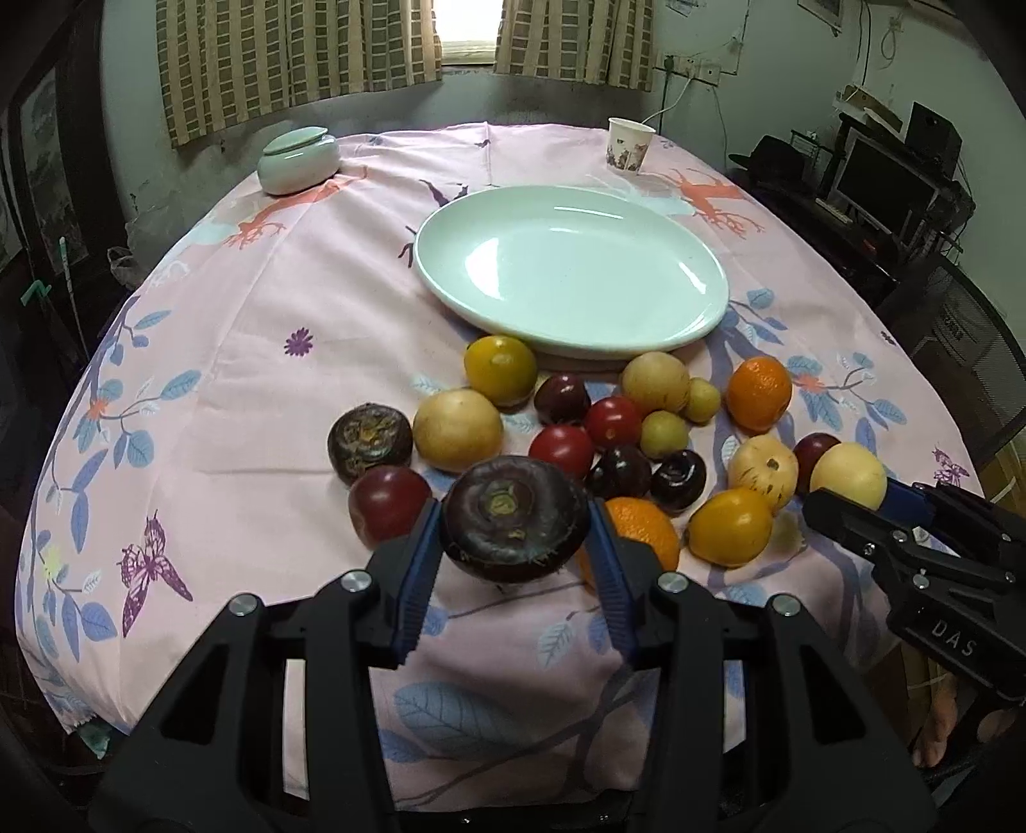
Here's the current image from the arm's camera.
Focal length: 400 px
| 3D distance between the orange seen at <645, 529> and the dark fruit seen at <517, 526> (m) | 0.066 |
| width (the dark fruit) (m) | 0.042 |
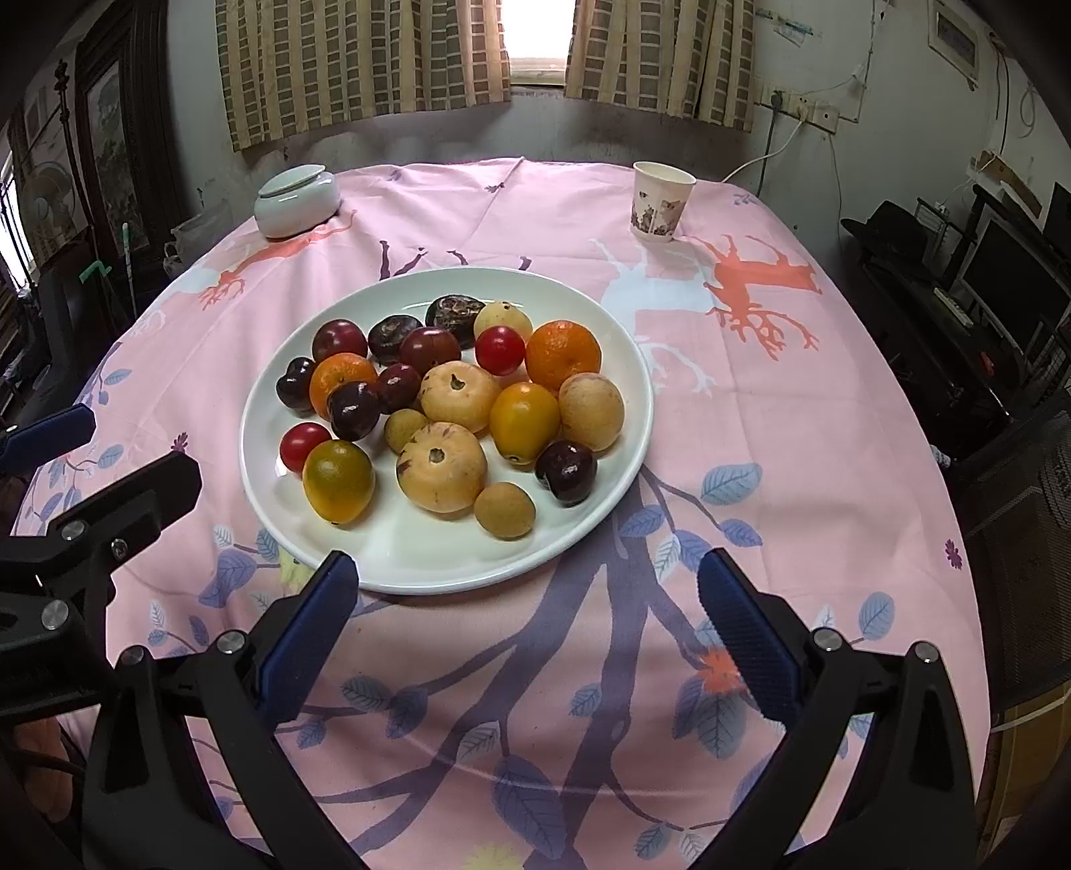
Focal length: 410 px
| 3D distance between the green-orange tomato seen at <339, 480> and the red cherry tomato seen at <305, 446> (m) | 0.038 |
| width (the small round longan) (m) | 0.029 |
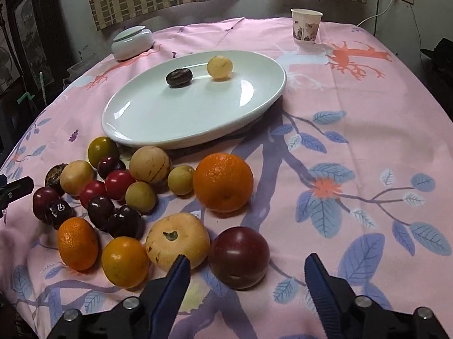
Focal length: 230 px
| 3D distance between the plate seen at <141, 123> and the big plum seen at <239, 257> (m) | 0.236 |
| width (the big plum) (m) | 0.039 |
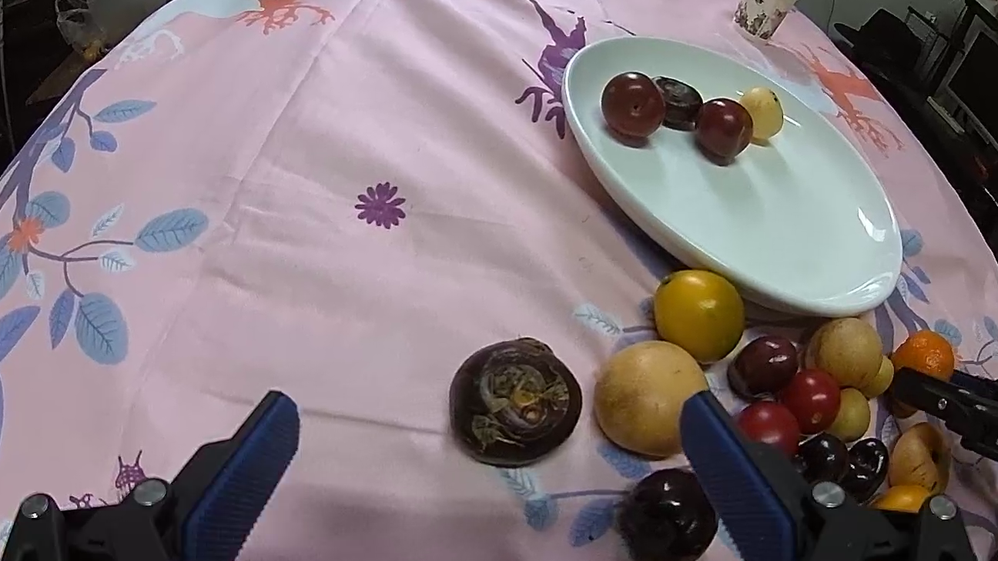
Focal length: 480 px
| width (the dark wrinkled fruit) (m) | 0.047 |
